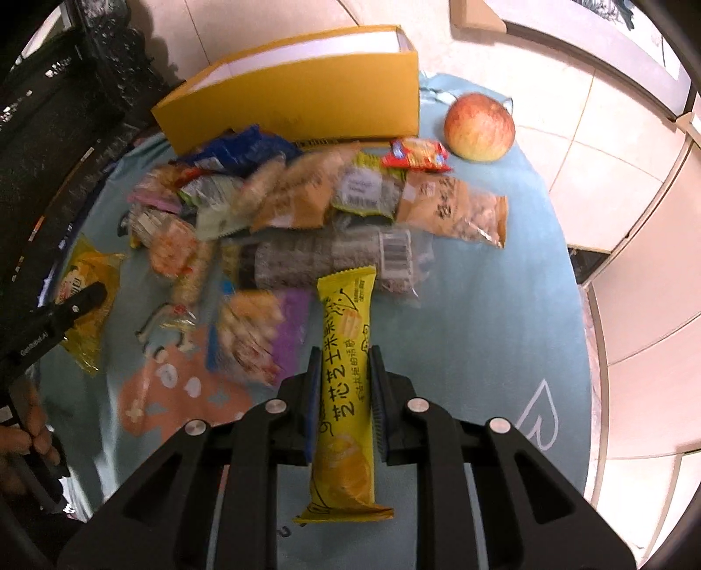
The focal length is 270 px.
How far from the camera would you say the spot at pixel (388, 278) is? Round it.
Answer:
Depth: 18 centimetres.
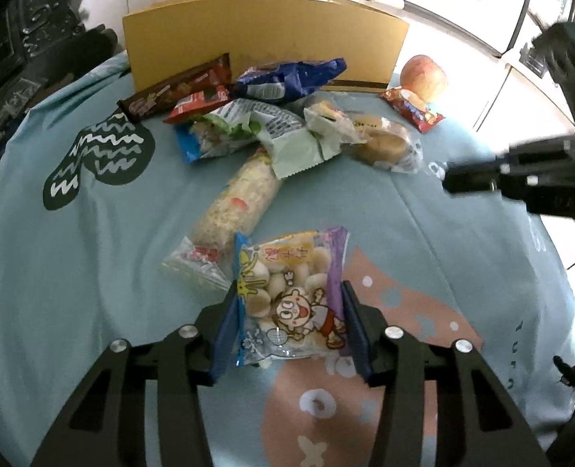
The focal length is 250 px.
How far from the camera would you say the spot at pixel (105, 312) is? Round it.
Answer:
Depth: 11 centimetres.
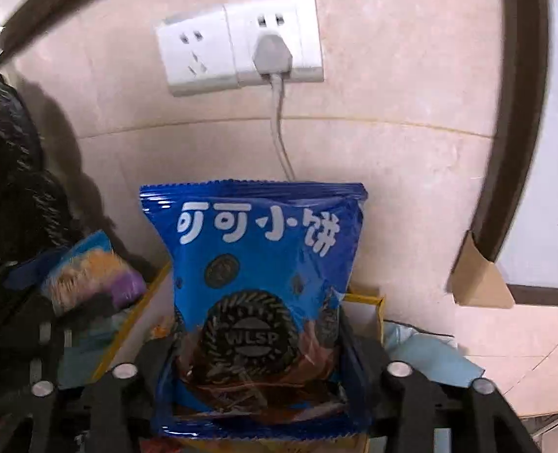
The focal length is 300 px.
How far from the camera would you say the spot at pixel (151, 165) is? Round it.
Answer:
Depth: 39 centimetres.
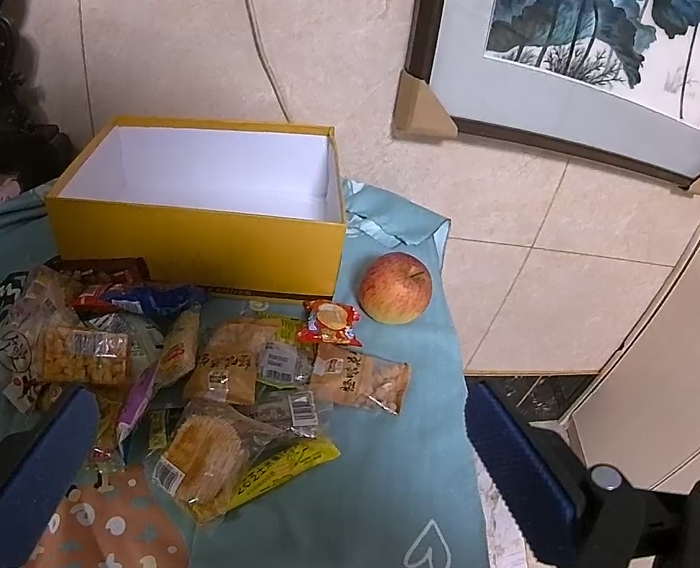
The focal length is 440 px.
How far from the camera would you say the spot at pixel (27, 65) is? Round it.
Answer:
Depth: 50 centimetres.
